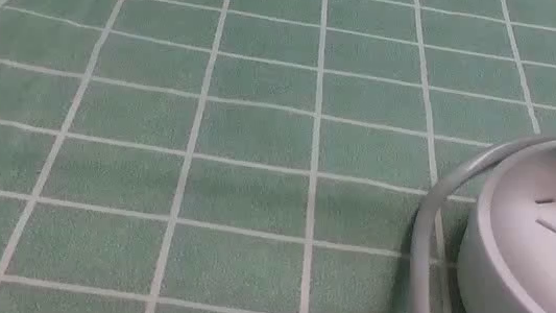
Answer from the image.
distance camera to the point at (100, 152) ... 37.8 centimeters
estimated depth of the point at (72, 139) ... 38.4 centimeters
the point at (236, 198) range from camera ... 36.1 centimeters
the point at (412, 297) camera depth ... 31.4 centimeters
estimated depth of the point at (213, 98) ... 41.9 centimeters
